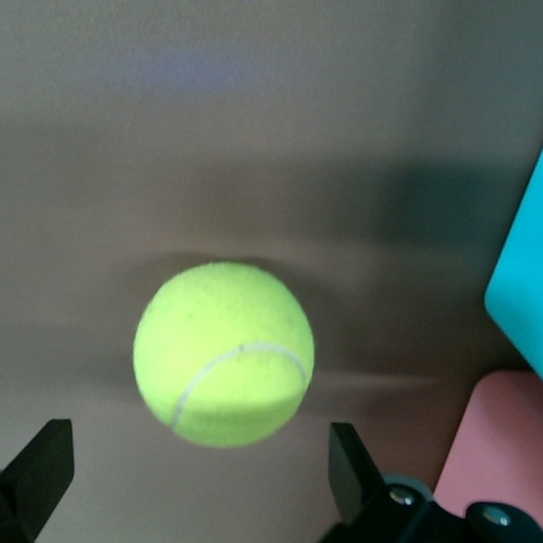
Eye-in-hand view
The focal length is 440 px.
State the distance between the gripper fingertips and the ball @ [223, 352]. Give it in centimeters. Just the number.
4.1
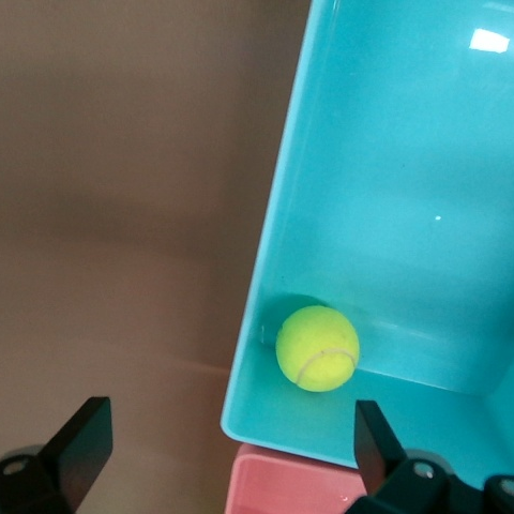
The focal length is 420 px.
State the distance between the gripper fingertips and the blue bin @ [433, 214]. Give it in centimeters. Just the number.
21.7
